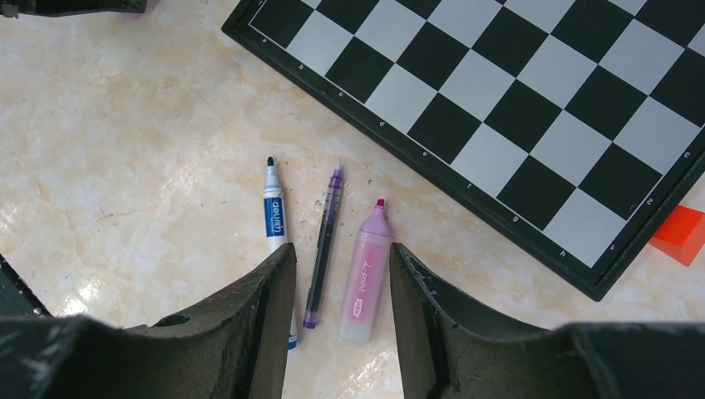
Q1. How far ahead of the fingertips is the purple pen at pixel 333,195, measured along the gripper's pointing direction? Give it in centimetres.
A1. ~9.1 centimetres

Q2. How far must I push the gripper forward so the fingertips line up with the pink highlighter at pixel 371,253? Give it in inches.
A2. ~2.0 inches

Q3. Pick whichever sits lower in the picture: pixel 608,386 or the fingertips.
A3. Pixel 608,386

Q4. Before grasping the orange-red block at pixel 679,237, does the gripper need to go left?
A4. No

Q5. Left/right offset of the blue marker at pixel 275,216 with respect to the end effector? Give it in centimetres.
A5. Left: 5.1 centimetres

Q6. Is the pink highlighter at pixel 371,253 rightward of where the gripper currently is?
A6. Yes

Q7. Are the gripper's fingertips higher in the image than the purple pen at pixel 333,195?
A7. No

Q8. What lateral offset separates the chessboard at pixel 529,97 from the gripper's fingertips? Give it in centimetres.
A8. Right: 11.9 centimetres

